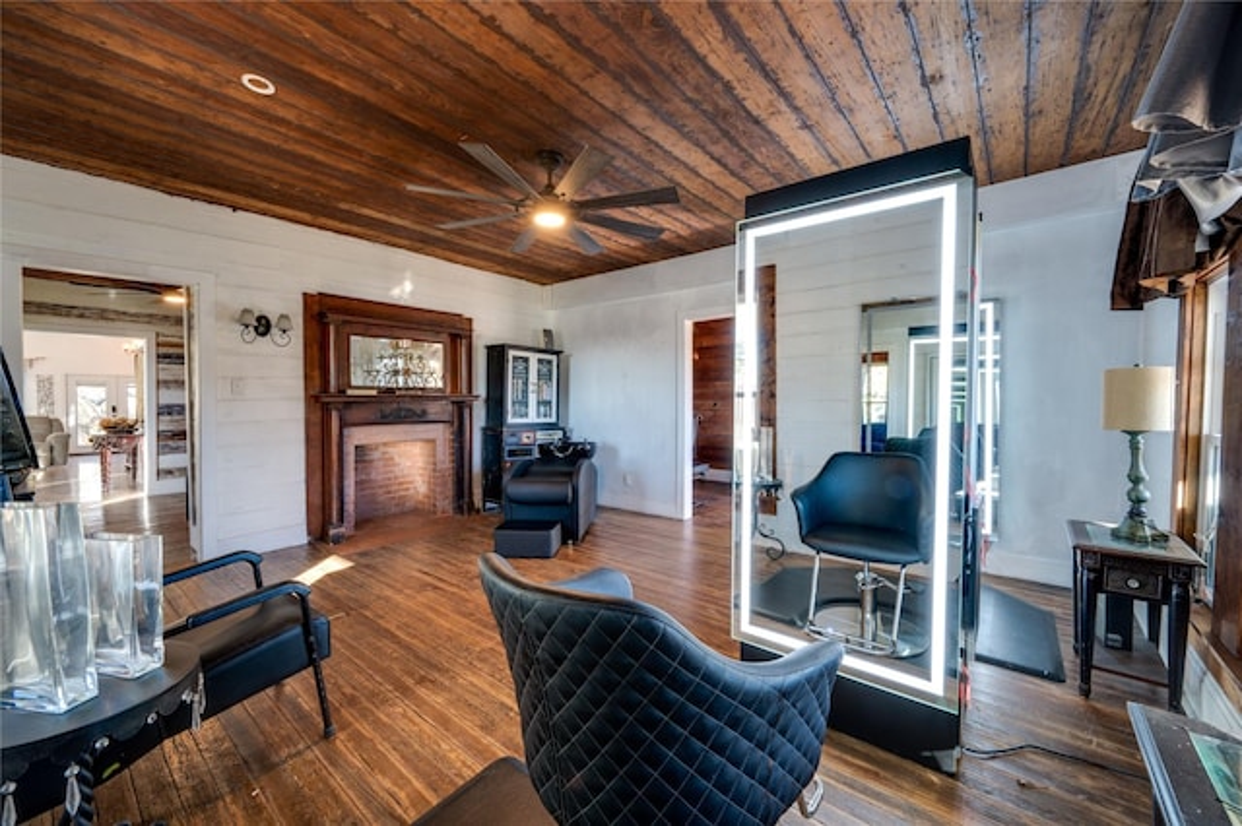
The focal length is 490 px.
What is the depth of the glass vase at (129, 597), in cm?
117.1
